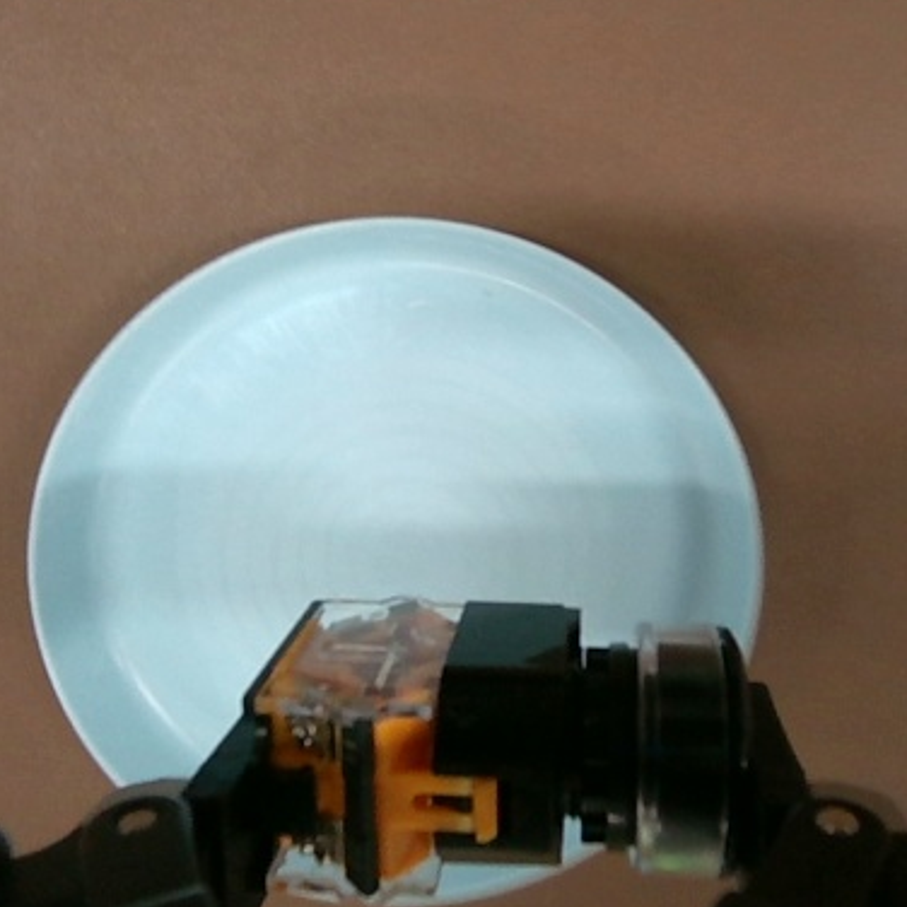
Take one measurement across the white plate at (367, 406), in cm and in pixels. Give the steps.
Real size ≈ 17.7 cm
Edge pixels: (31, 551), (713, 395)
Size in pixels = sqrt((713 - 31)^2 + (551 - 395)^2) = 700 px
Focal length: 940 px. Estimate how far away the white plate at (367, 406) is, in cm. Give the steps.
Distance = focal length * real size / size in pixels = 940 * 17.7 / 700 = 23.8 cm
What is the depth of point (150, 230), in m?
0.238
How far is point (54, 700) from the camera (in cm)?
25.8
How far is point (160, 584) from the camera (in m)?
0.248
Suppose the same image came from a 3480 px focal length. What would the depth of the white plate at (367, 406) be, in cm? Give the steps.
Distance = focal length * real size / size in pixels = 3480 * 17.7 / 700 = 88.0 cm
